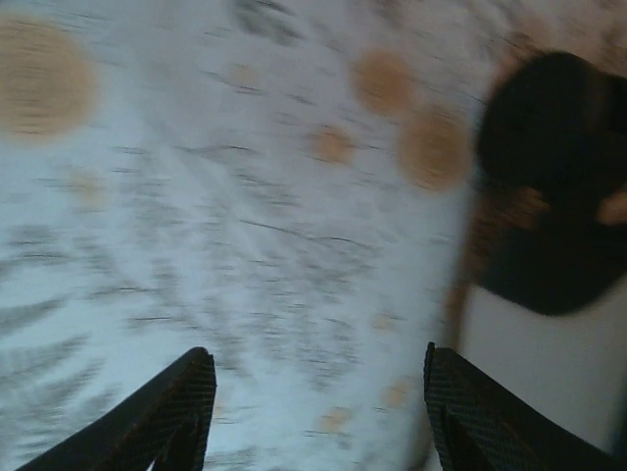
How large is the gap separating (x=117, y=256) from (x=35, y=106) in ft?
0.207

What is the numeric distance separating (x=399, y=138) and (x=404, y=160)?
0.010 metres

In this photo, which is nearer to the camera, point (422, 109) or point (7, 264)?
point (7, 264)

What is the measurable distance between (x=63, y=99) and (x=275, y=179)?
0.087m

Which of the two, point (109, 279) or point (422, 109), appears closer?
point (109, 279)

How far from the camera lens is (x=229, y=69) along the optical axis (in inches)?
6.21

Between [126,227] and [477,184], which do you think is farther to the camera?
[477,184]

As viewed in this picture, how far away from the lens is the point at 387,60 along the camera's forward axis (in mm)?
175

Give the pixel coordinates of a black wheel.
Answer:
[558, 177]

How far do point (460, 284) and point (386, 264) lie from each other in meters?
0.046

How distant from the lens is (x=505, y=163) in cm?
17.8

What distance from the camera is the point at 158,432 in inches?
2.55

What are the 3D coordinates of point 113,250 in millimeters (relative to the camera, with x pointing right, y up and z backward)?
(-82, -7, -155)

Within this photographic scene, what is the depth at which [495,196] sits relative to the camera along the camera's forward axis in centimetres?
20.0

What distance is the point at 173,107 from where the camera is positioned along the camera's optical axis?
15.4cm

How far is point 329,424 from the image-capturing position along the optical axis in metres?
0.192

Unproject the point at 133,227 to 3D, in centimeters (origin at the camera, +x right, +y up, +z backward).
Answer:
(-7.4, 0.3, -15.6)

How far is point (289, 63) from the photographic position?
0.164 meters

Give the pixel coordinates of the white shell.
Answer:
[534,358]
